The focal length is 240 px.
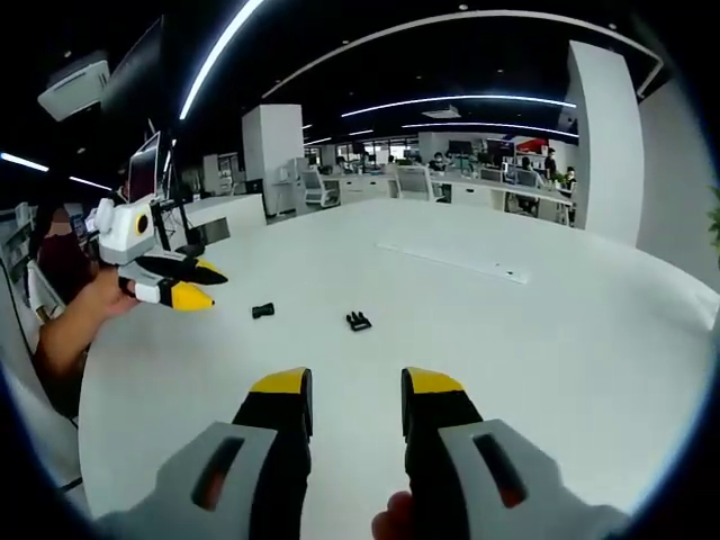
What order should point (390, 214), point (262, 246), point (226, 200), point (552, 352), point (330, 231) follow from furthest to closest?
1. point (226, 200)
2. point (390, 214)
3. point (330, 231)
4. point (262, 246)
5. point (552, 352)

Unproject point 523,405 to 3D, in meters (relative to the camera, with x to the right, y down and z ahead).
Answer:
(0.132, 0.109, 0.133)

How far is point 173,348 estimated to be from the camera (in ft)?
0.71

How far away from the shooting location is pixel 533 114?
10.270ft

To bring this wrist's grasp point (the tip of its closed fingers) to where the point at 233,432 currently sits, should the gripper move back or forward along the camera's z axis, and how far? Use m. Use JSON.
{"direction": "back", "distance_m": 0.073}

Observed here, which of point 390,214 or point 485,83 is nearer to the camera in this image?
point 390,214

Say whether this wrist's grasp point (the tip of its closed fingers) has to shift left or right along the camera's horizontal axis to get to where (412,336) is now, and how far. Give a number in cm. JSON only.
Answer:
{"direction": "right", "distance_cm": 4.3}

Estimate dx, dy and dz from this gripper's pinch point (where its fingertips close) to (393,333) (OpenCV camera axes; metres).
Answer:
(0.024, 0.011, 0.112)

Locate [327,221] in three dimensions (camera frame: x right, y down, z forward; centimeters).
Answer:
(-9.3, -14.7, 70.7)

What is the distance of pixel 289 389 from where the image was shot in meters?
0.09

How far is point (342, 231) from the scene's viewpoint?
59.8 centimetres

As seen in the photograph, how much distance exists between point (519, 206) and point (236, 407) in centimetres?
435.8

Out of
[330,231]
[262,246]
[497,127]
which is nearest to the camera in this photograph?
[262,246]

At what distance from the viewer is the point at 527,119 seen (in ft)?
11.16

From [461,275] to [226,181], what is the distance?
5.86 meters

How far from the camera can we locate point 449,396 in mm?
80

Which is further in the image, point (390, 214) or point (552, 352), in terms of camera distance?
point (390, 214)

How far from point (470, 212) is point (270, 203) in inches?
174.06

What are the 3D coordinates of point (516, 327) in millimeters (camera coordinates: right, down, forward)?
(177, 65, 218)

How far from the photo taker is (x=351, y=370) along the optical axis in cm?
19.7

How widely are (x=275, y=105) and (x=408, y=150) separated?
306.6 cm

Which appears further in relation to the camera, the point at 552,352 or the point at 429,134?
the point at 429,134

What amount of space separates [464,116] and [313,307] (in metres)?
5.74

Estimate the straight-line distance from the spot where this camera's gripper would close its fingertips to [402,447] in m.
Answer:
0.07

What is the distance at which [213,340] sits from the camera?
0.773 ft

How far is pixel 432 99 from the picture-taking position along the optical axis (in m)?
3.69

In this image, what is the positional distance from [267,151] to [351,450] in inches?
197.56
